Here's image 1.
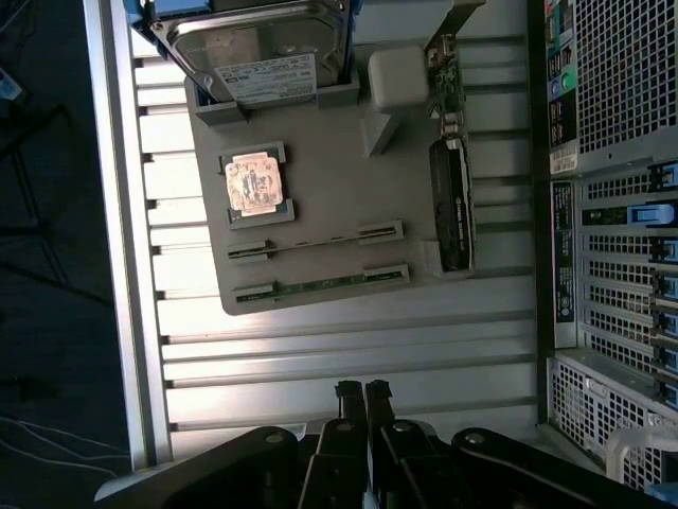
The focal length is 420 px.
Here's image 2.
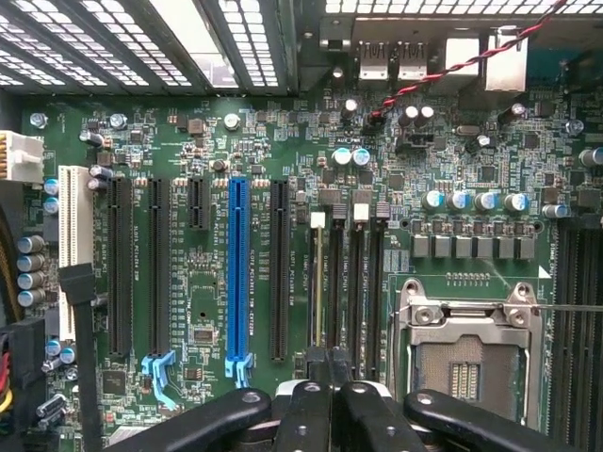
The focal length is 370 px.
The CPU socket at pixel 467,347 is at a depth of 186 millimetres.
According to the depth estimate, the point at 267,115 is 188 millimetres from the camera.
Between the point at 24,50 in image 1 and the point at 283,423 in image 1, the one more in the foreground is the point at 283,423 in image 1.
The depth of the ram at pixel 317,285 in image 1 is 359 millimetres.
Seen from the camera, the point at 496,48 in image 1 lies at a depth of 356 millimetres.
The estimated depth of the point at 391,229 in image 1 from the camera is 336 millimetres.
